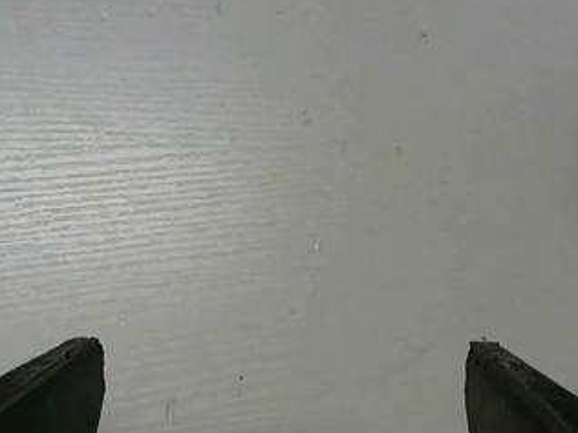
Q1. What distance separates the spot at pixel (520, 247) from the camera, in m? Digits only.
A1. 0.315

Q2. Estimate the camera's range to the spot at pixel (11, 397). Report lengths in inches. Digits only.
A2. 4.2

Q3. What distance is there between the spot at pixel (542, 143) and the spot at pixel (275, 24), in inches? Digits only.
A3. 5.3

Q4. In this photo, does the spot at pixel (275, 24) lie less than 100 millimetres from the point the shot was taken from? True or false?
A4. False

